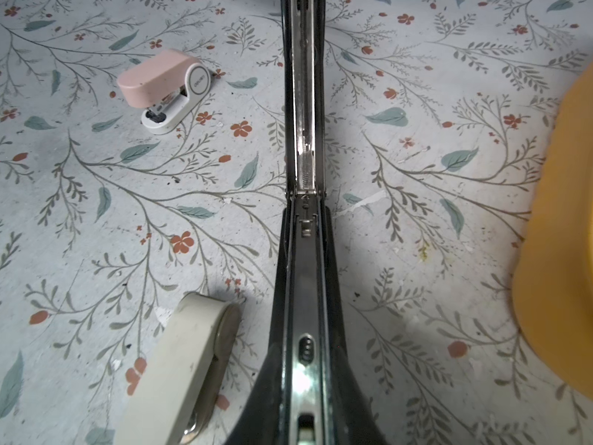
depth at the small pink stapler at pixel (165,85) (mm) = 189
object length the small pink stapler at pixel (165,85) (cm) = 5.9
